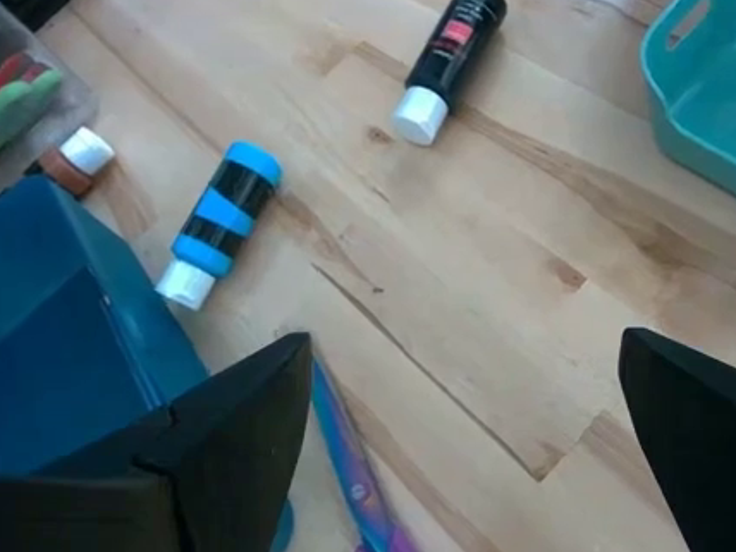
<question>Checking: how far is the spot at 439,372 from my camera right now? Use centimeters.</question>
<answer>roughly 27.3 centimeters</answer>
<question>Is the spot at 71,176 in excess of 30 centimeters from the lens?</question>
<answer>yes</answer>
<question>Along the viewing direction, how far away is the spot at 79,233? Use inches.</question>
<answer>roughly 12.3 inches</answer>
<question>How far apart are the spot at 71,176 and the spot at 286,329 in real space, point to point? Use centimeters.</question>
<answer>roughly 20.5 centimeters</answer>
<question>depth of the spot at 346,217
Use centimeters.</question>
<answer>roughly 32.8 centimeters</answer>
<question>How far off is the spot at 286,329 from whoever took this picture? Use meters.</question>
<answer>roughly 0.315 meters</answer>
